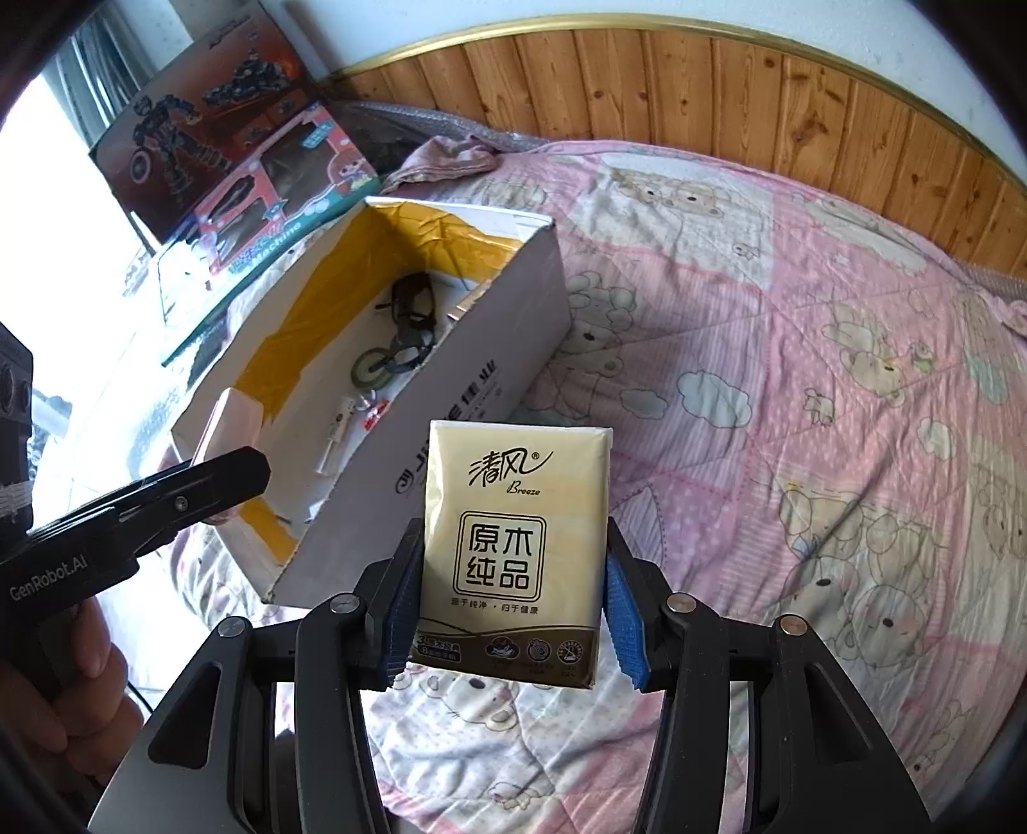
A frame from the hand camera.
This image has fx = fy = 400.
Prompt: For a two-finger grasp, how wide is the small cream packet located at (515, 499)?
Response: 4.8 cm

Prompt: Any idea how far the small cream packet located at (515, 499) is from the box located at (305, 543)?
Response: 13.4 cm

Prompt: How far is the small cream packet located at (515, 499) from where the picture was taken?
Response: 10.4 cm

